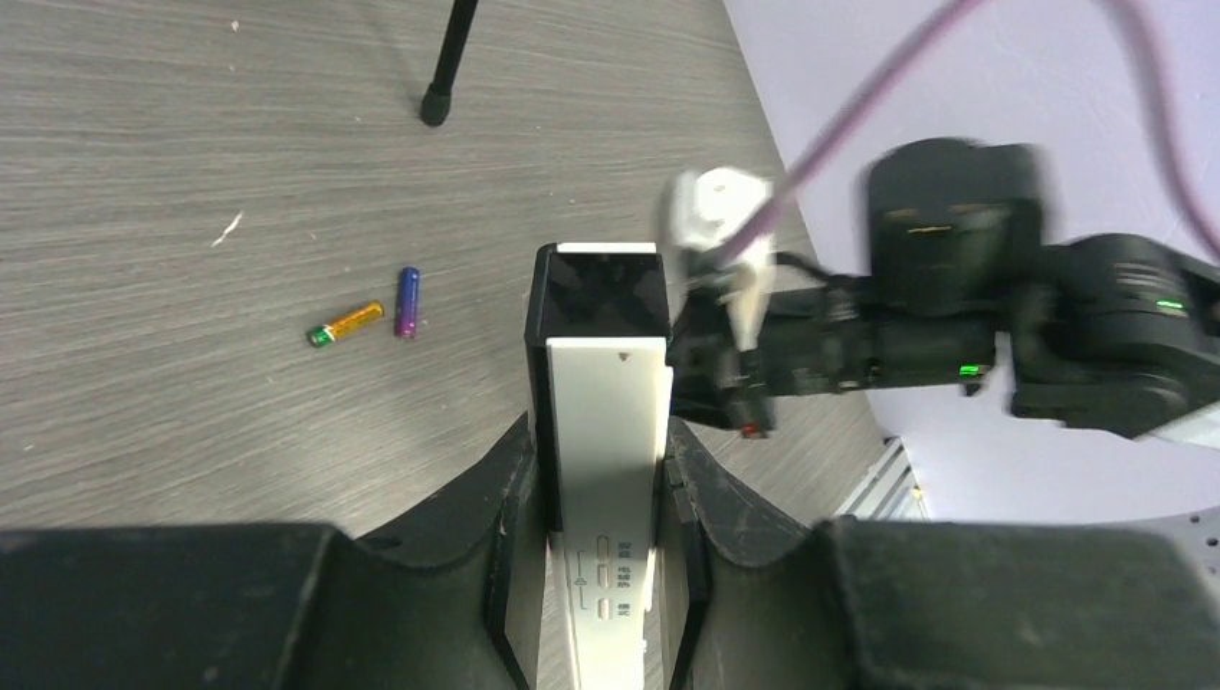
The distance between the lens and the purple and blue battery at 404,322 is 36.2 centimetres.
